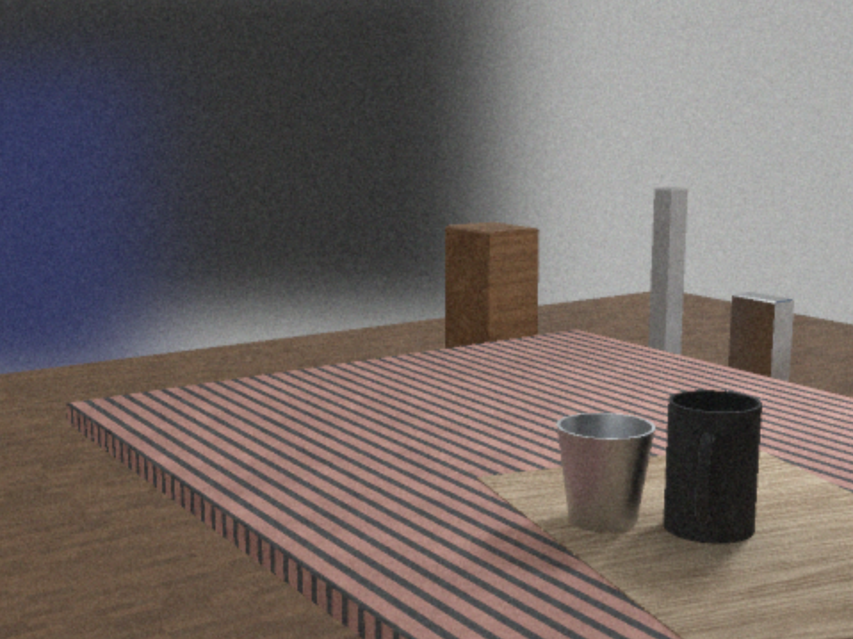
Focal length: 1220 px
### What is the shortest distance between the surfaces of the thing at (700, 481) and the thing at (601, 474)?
10 millimetres.

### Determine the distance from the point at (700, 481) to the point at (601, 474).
90 millimetres.

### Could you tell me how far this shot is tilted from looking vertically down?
79°.

